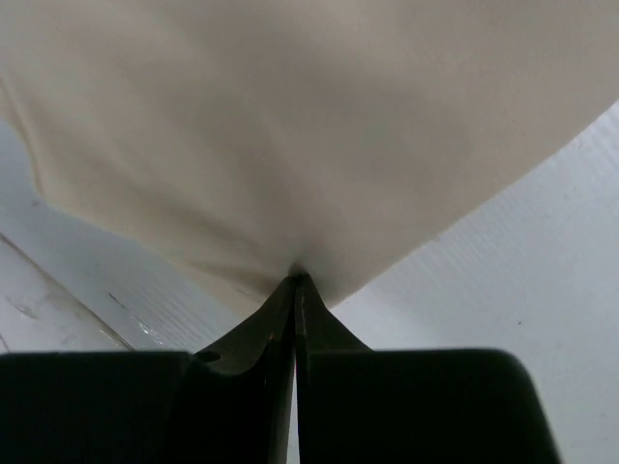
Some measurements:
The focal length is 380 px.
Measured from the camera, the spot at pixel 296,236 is 15.5 centimetres away.
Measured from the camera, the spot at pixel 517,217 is 14.3 centimetres away.
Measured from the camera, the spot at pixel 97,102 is 15.1 centimetres away.
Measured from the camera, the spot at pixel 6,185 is 17.4 centimetres away.
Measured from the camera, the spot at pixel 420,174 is 13.9 centimetres away.
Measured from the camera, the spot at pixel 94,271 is 18.5 centimetres away.
